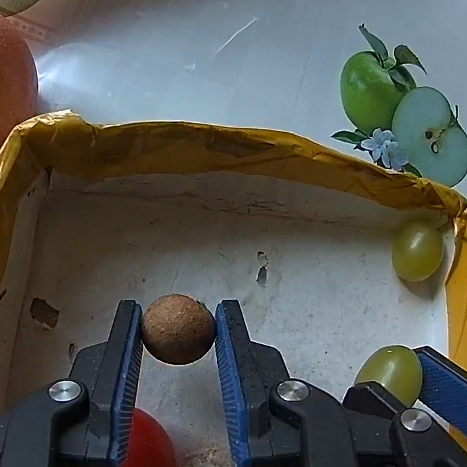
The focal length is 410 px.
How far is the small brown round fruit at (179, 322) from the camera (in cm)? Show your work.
Physical span ≈ 2.0 cm
Edge pixels: (179, 293), (179, 365)
Apparent span = 365 − 293 = 72 px
Distance = focal length × physical span / apparent span = 410 × 2.0 / 72 = 11.4 cm
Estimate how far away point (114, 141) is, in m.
0.130
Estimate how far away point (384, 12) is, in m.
0.203
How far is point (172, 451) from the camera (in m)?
0.114
